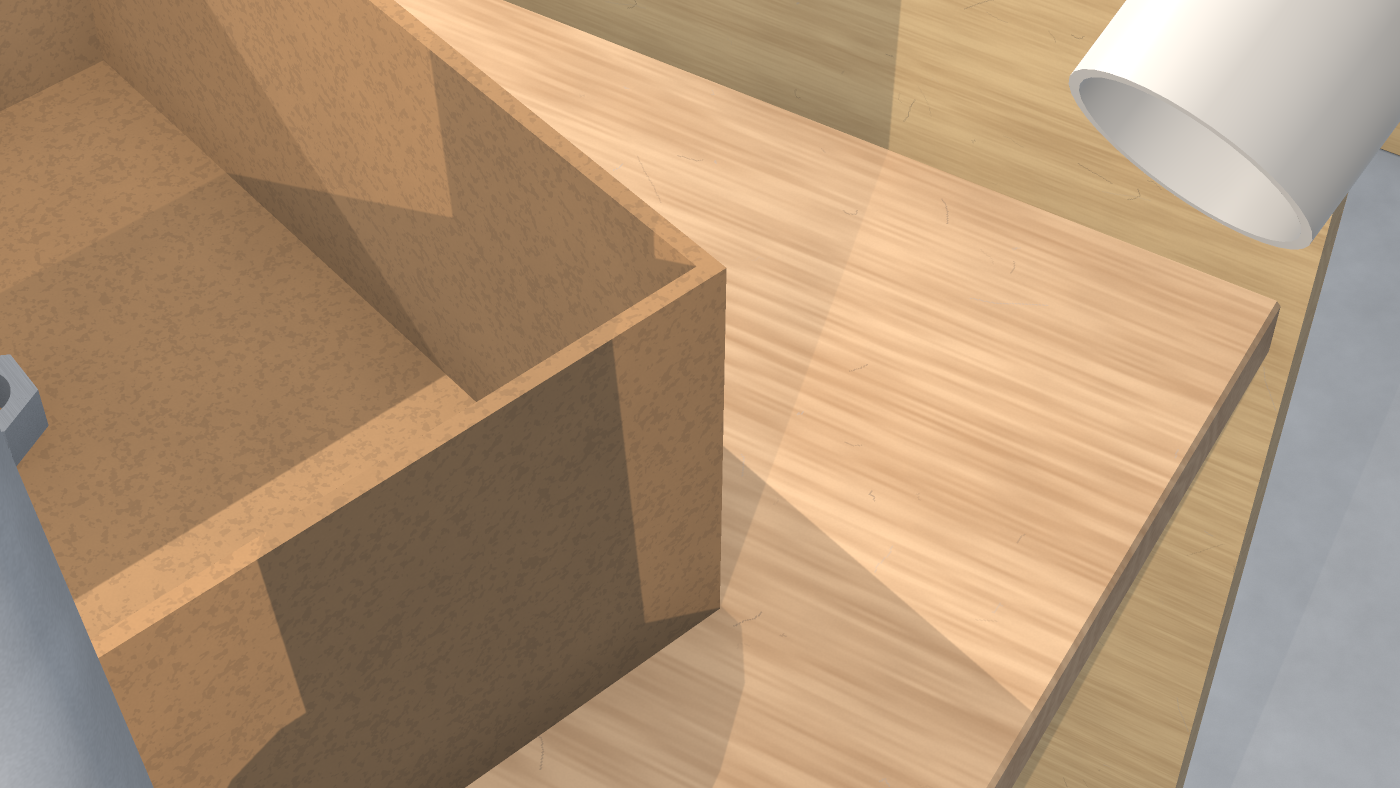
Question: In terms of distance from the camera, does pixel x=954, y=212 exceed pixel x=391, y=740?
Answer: yes

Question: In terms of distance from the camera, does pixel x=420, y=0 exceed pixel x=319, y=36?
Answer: yes

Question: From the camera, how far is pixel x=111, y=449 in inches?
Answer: 36 inches

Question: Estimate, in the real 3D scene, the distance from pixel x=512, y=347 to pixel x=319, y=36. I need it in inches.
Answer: 5 inches

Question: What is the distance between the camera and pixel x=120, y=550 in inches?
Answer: 34 inches

